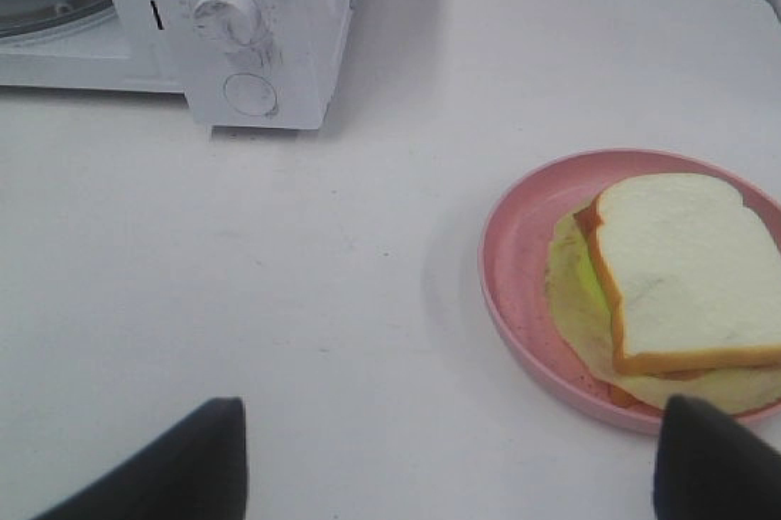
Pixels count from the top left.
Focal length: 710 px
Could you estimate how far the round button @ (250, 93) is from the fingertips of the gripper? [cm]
42.1 centimeters
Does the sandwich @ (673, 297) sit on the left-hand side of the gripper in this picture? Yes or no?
no
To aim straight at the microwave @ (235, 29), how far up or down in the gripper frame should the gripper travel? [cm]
5.1 centimeters up
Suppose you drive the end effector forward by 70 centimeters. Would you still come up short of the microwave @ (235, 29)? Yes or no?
no
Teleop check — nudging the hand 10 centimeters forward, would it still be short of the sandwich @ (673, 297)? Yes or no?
yes
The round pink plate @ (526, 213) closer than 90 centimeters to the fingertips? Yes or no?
yes
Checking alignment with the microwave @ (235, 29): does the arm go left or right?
left
